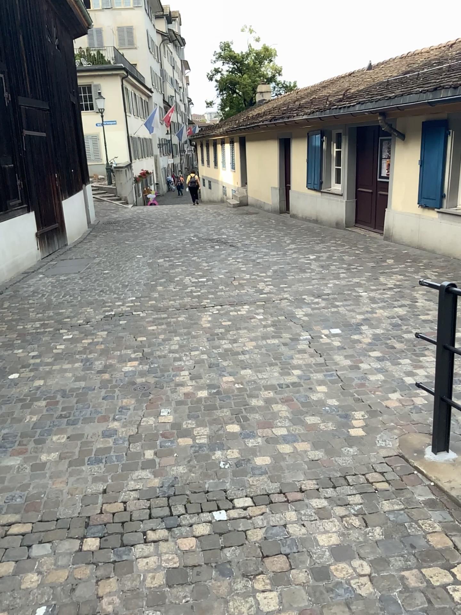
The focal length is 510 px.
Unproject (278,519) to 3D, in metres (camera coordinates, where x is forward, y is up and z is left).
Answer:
(2.40, -1.02, -0.23)

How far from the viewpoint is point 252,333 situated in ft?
16.1

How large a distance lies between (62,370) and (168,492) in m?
1.97

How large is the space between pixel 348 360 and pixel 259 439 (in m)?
1.40

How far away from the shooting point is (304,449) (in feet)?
9.88

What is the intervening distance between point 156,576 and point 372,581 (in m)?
0.86

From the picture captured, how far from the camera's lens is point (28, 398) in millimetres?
3748

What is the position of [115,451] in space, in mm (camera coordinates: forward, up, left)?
(3031, -893, 676)

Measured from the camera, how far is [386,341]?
457cm

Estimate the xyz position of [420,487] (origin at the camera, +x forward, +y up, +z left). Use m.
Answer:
(2.61, -0.95, -0.97)

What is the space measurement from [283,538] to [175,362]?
2.23 metres

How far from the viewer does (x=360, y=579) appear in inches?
79.4

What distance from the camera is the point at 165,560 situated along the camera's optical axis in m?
2.17

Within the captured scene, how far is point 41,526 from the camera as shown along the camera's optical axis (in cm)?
241

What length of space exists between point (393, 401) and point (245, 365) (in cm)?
123

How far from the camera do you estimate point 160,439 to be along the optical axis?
3152 millimetres

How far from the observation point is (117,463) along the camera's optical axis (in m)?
2.91

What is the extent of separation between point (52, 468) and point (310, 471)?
1.43 meters
